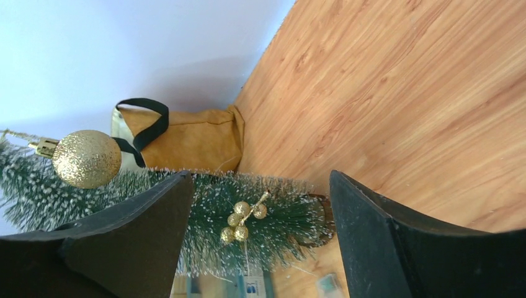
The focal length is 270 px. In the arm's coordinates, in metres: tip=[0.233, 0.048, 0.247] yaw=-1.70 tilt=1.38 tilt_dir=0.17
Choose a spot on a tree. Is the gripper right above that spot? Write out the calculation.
Tree: at (46, 203)
Going straight down, the gripper lands at: (453, 207)
Error right in the picture ≈ -0.100 m
Error up in the picture ≈ -0.010 m
Picture right, in the arm's axes = (cos(yaw), sin(yaw)) = (cos(-1.70), sin(-1.70)) = (-0.129, -0.992)
Picture up, in the arm's axes = (-sin(yaw), cos(yaw)) = (0.992, -0.129)
Move = error right · picture right + error up · picture up = -0.100 · (-0.129, -0.992) + (-0.010) · (0.992, -0.129) = (0.003, 0.100) m
New position = tip + move = (0.233, 0.048) + (0.003, 0.100) = (0.236, 0.148) m
Distance to move = √(0.003² + 0.100²) = 0.100 m
Lined up (within 0.02 m)? 0.100 ≥ 0.02, so no
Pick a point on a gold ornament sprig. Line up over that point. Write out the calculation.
Gold ornament sprig: at (234, 232)
Going straight down, the gripper lands at: (453, 207)
Error right in the picture ≈ -0.107 m
Error up in the picture ≈ -0.025 m
Picture right, in the arm's axes = (cos(yaw), sin(yaw)) = (cos(-1.70), sin(-1.70)) = (-0.129, -0.992)
Picture up, in the arm's axes = (-sin(yaw), cos(yaw)) = (0.992, -0.129)
Move = error right · picture right + error up · picture up = -0.107 · (-0.129, -0.992) + (-0.025) · (0.992, -0.129) = (-0.011, 0.109) m
New position = tip + move = (0.233, 0.048) + (-0.011, 0.109) = (0.222, 0.157) m
Distance to move = √((-0.011)² + 0.109²) = 0.110 m
Lined up before moving (within 0.02 m)? 0.110 ≥ 0.02, so no
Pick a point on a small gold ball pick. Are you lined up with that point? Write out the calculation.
Small gold ball pick: at (242, 207)
Going straight down, the gripper lands at: (453, 207)
Error right in the picture ≈ -0.087 m
Error up in the picture ≈ -0.004 m
Picture right, in the arm's axes = (cos(yaw), sin(yaw)) = (cos(-1.70), sin(-1.70)) = (-0.129, -0.992)
Picture up, in the arm's axes = (-sin(yaw), cos(yaw)) = (0.992, -0.129)
Move = error right · picture right + error up · picture up = -0.087 · (-0.129, -0.992) + (-0.004) · (0.992, -0.129) = (0.007, 0.087) m
New position = tip + move = (0.233, 0.048) + (0.007, 0.087) = (0.240, 0.135) m
Distance to move = √(0.007² + 0.087²) = 0.087 m
Lined up (within 0.02 m)? 0.087 ≥ 0.02, so no
